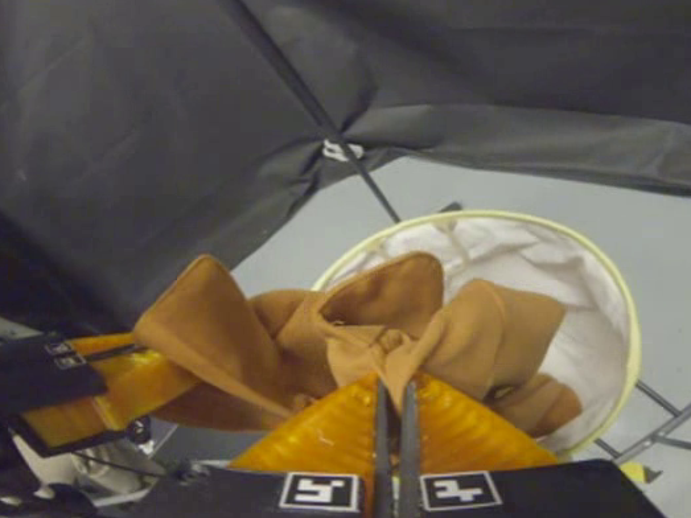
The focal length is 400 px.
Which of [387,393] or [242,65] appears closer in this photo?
[387,393]

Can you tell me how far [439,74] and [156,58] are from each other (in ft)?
2.144

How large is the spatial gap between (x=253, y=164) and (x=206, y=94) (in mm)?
283

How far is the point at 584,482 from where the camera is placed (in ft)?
0.199

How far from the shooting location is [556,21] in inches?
20.41

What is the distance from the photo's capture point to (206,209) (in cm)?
125.4

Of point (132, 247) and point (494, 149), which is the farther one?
point (132, 247)

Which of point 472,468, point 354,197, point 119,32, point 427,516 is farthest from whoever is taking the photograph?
point 354,197

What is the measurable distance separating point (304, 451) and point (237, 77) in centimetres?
90.1

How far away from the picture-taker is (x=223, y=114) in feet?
2.947

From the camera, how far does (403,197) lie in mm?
1069

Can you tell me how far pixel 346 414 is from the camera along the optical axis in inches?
4.64

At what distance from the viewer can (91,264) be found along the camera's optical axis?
3.565 ft

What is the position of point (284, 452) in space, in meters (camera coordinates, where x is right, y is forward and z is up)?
(-0.018, 0.097, -0.060)

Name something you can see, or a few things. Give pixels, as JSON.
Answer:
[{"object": "hamper", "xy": [630, 333]}, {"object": "garment", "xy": [390, 333]}]

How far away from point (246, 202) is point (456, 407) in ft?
3.909

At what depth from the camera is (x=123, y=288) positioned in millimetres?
1185

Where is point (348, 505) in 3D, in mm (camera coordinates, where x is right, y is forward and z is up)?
(-1, 66, -56)
